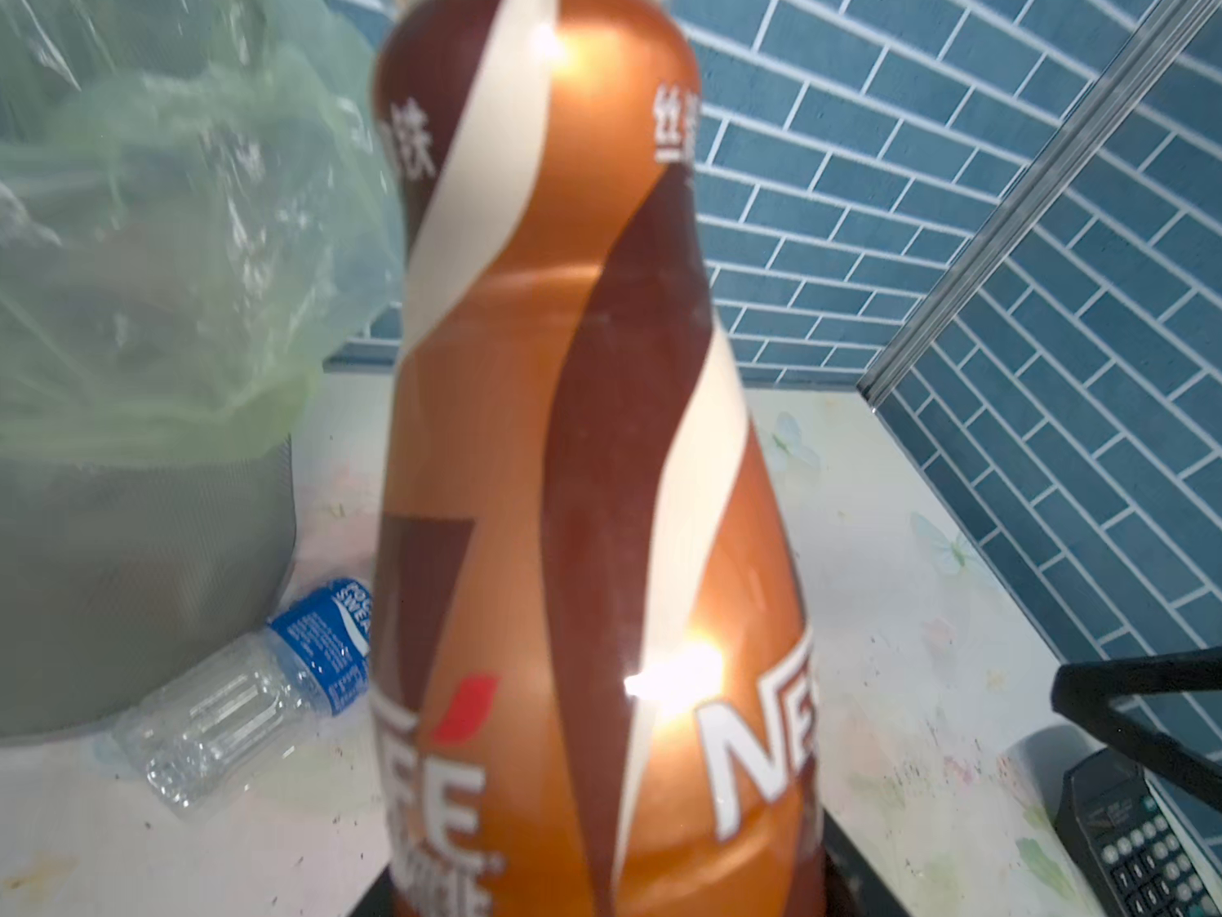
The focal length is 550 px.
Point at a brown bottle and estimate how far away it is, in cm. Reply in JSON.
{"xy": [597, 698], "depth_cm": 4.9}
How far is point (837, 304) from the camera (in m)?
0.71
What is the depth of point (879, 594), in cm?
56.6
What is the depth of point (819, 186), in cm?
55.7
